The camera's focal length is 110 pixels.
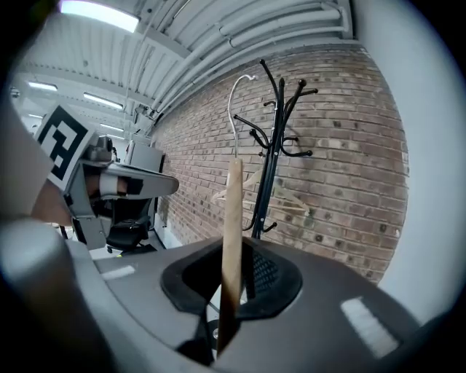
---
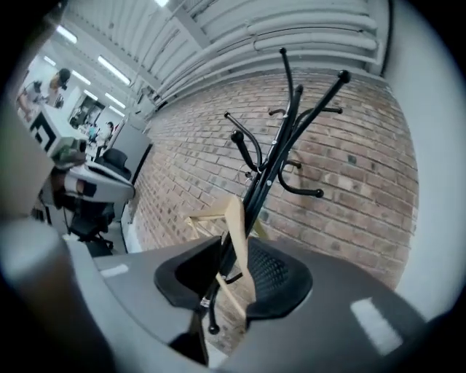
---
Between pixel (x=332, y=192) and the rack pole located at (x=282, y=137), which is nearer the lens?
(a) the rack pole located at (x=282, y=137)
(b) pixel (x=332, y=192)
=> (a) the rack pole located at (x=282, y=137)
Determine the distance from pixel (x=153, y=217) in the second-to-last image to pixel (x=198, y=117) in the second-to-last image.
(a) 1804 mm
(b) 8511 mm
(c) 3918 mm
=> (a) 1804 mm
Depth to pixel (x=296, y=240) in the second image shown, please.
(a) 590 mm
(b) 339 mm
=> (b) 339 mm
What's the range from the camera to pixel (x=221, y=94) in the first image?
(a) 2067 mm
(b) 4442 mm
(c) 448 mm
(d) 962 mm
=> (d) 962 mm
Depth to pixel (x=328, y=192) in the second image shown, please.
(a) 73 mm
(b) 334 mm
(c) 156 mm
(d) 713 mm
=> (b) 334 mm
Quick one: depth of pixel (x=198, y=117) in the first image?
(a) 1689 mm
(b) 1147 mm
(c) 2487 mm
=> (b) 1147 mm
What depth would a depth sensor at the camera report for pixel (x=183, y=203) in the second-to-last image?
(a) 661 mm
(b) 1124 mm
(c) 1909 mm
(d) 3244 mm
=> (b) 1124 mm
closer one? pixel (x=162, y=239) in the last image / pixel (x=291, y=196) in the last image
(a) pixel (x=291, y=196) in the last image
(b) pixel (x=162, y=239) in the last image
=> (a) pixel (x=291, y=196) in the last image
